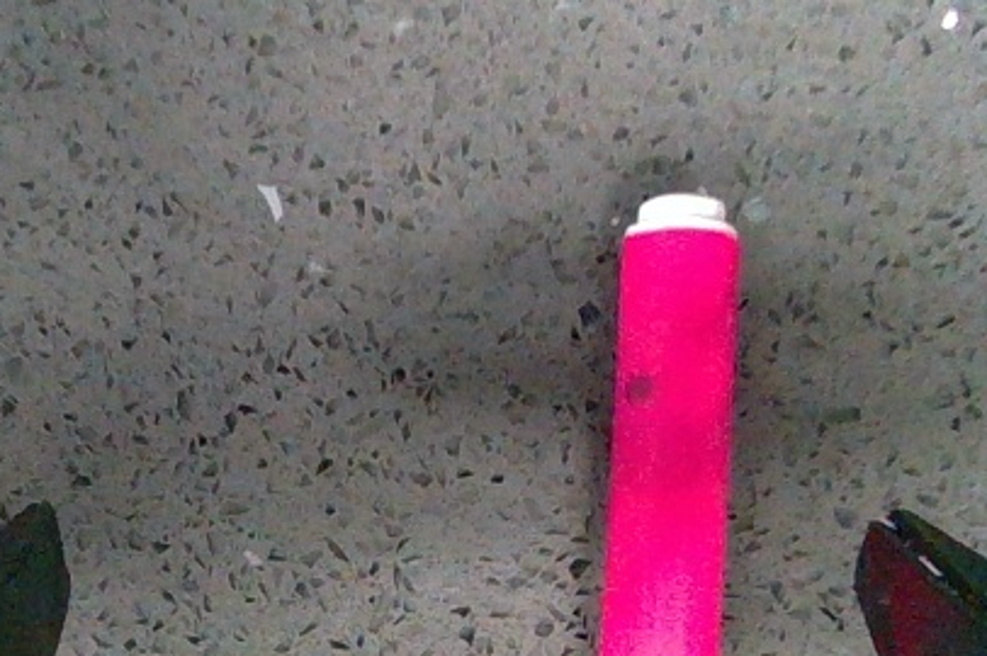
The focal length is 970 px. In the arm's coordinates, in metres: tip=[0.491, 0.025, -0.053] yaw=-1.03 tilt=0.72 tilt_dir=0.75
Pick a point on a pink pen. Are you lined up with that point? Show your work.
Pink pen: pixel (660, 649)
Where the gripper would land if it went straight down: (464, 528)
Error right in the image ≈ 0.025 m
Error up in the image ≈ -0.014 m
Image right, in the arm's axes = (cos(yaw), sin(yaw)) = (cos(-1.03), sin(-1.03)) = (0.515, -0.857)
Image up, in the arm's axes = (-sin(yaw), cos(yaw)) = (0.857, 0.515)
Move = error right × image right + error up × image up = 0.025 × (0.515, -0.857) + (-0.014) × (0.857, 0.515) = (0.001, -0.029) m
Target = tip + move = (0.491, 0.025) + (0.001, -0.029) = (0.492, -0.004) m
Length of the move = √(0.001² + (-0.029)²) = 0.029 m
Lined up (within 0.02 m)? 0.029 ≥ 0.02, so no
